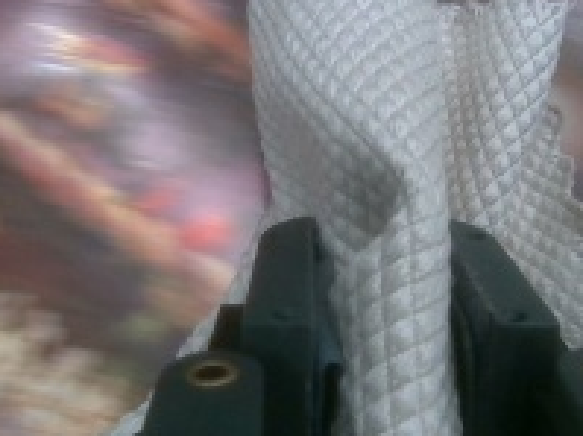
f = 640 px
In three-dimensional space, how far apart are the spot at column 440, row 103 and the spot at column 270, row 209?
=> 4.0 cm.
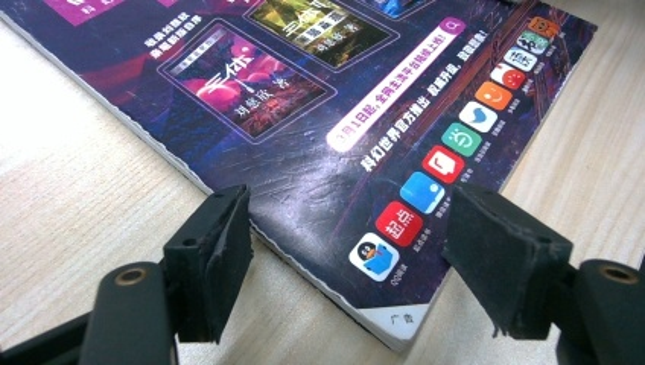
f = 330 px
In three-dimensional space, how far apart are the spot at column 455, row 224 and the spot at column 422, row 58?
=> 8.7 cm.
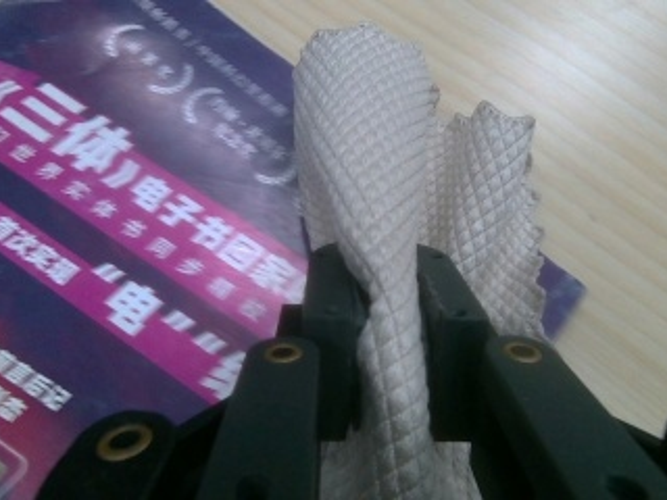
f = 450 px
In three-dimensional space, how far apart are the spot at column 46, row 469 and the spot at column 111, row 163?
=> 7.7 cm.
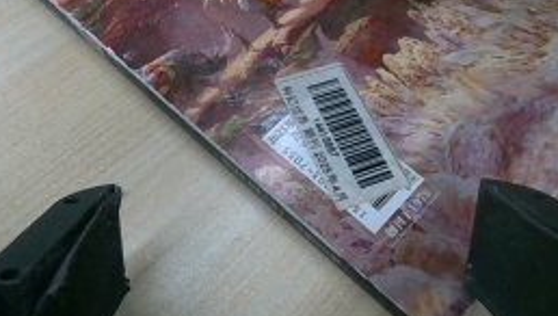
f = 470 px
In three-dimensional space, how far apart are the spot at column 135, row 68 and the spot at column 85, row 295?
=> 7.2 cm.
